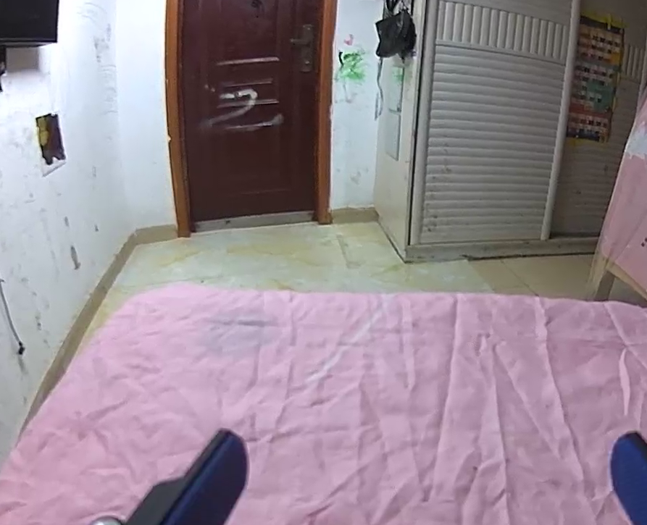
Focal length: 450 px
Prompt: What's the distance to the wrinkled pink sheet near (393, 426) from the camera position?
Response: The wrinkled pink sheet near (393, 426) sits about 0.2m away.

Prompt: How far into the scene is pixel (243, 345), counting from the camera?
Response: 0.3m.

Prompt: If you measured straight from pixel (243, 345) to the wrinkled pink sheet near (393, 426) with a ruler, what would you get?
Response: 0.1m

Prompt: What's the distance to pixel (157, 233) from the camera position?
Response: Looks like 2.5m.

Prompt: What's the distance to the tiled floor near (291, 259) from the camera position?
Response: Looks like 2.2m.

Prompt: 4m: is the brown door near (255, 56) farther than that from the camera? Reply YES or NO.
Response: NO

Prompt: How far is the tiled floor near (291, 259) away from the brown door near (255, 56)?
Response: Straight line: 1.1m.

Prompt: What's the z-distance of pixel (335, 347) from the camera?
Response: About 0.3m.

